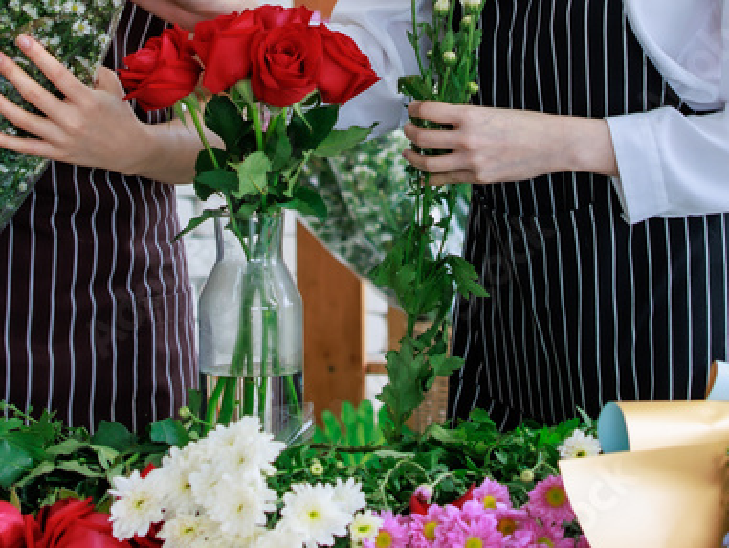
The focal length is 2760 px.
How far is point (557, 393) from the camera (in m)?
2.285
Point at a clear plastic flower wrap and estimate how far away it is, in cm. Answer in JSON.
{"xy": [8, 4], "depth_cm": 210.0}
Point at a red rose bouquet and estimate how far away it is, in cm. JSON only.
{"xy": [253, 182], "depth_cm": 197.6}
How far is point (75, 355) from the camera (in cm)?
238.6
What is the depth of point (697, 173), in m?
2.204
